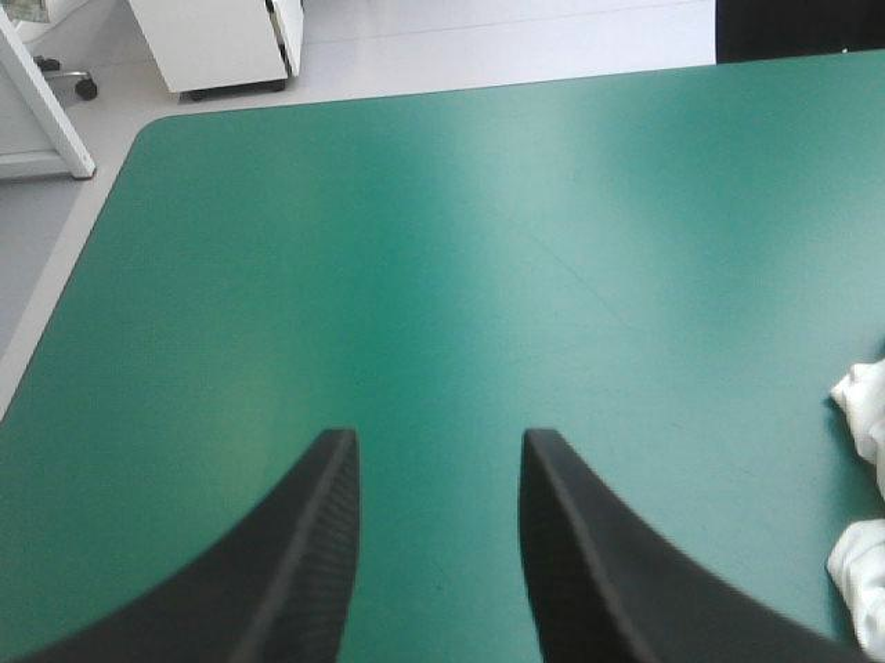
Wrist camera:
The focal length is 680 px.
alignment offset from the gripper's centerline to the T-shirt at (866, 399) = right: 257 mm; down: 132 mm
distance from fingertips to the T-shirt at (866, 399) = 390 mm
